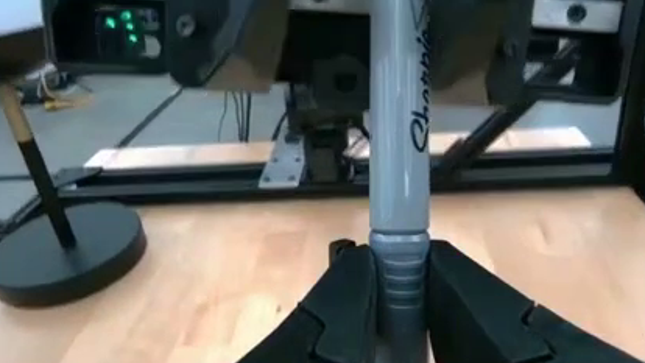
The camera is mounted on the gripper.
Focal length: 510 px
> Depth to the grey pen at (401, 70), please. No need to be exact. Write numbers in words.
ninety-six millimetres
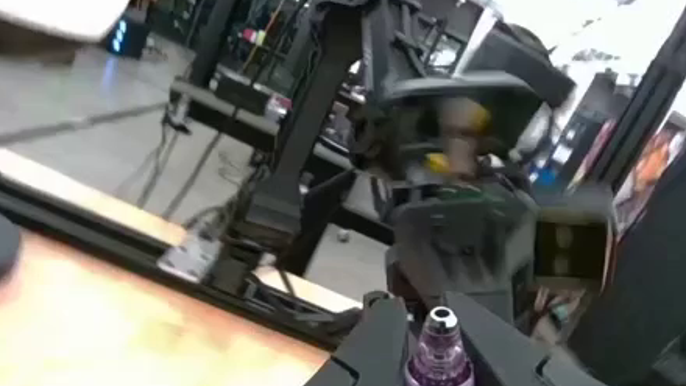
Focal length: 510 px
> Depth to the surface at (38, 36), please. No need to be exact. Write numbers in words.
four hundred fourteen millimetres
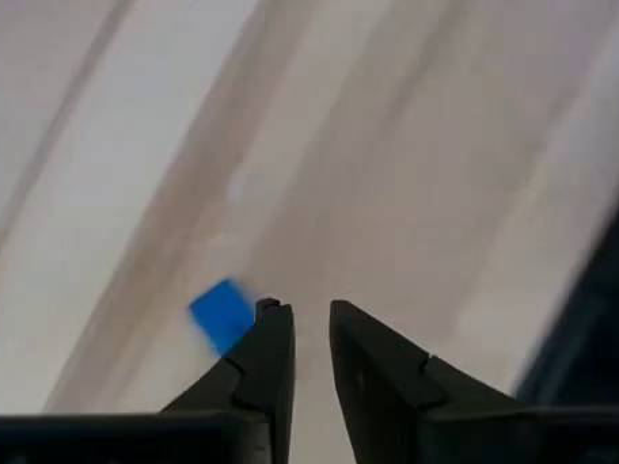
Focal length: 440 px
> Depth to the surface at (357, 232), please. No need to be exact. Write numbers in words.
one hundred ninety-four millimetres
